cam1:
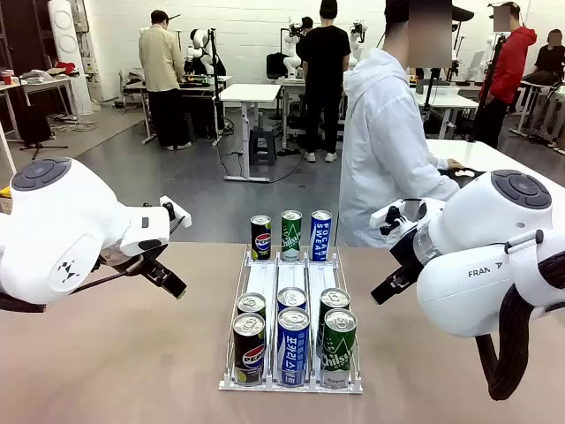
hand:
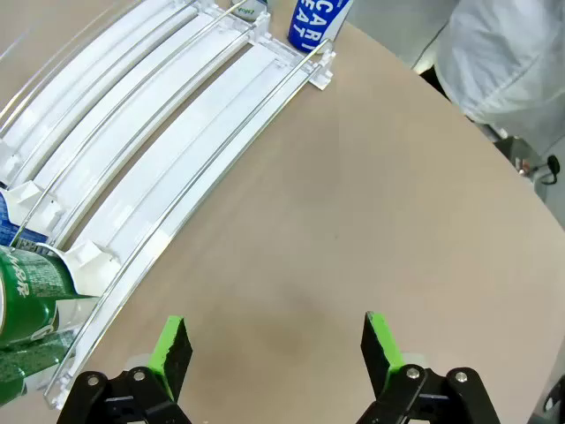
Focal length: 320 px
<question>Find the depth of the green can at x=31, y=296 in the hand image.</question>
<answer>Roughly 116 millimeters.</answer>
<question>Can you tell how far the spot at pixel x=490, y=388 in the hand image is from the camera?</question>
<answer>Roughly 264 millimeters.</answer>
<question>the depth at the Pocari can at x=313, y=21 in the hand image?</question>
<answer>Roughly 260 millimeters.</answer>
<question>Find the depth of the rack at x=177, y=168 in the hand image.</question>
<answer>Roughly 246 millimeters.</answer>
